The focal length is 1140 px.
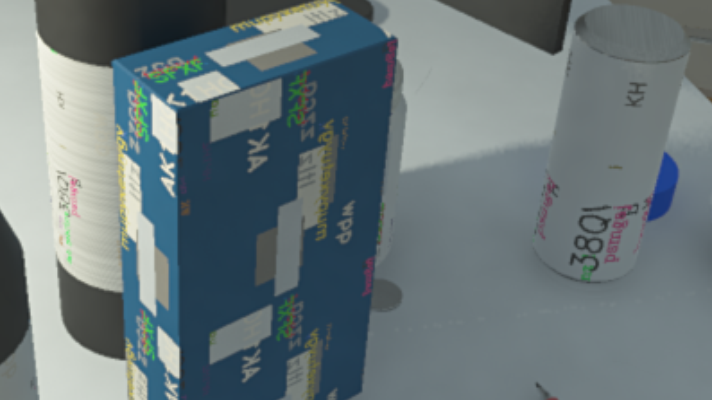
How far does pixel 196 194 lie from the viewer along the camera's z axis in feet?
1.243

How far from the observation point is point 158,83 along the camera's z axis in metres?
0.368

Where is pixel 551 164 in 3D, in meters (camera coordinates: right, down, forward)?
(0.096, -0.018, 0.564)

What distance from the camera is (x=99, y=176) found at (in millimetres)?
457

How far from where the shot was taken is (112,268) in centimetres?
48.3

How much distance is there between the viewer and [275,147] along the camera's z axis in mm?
393

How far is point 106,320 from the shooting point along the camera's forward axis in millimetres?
501

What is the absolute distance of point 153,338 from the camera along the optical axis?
1.405 feet

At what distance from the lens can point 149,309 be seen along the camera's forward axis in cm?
42.2

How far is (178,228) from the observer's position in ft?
1.251
